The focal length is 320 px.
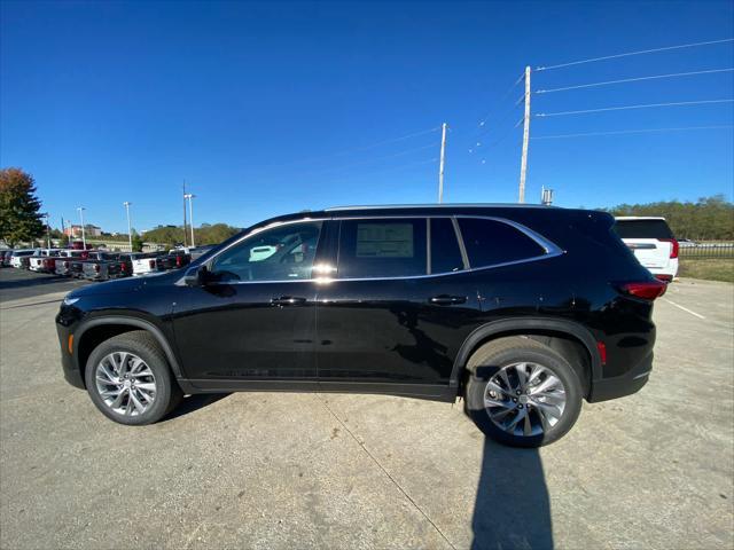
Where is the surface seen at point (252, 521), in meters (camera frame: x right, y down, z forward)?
(-0.67, 1.46, 1.92)

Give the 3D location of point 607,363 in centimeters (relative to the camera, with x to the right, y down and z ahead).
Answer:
(184, 68, 249)

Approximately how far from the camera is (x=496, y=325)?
2.46 metres

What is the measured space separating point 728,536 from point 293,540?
94.6 inches

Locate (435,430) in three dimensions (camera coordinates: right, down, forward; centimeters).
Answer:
(58, 132, 277)

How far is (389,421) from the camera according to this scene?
9.60ft

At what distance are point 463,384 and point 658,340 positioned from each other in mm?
4301

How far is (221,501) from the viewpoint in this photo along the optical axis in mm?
2074

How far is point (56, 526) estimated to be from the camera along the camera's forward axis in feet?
6.27

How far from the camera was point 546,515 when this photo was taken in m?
1.95

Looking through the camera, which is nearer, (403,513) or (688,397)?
(403,513)

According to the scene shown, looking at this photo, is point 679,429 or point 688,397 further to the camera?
point 688,397

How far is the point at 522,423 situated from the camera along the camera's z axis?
8.46 ft

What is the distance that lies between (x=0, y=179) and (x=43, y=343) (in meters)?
54.9

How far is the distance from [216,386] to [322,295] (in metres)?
1.24

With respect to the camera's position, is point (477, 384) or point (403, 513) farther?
point (477, 384)

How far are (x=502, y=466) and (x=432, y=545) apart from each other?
0.86m

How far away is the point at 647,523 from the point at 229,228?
203ft

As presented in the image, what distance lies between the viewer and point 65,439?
2715mm

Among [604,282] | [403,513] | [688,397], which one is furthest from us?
[688,397]

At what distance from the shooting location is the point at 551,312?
96.0 inches

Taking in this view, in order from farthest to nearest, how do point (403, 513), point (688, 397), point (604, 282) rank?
point (688, 397) → point (604, 282) → point (403, 513)

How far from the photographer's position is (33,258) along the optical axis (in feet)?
71.8
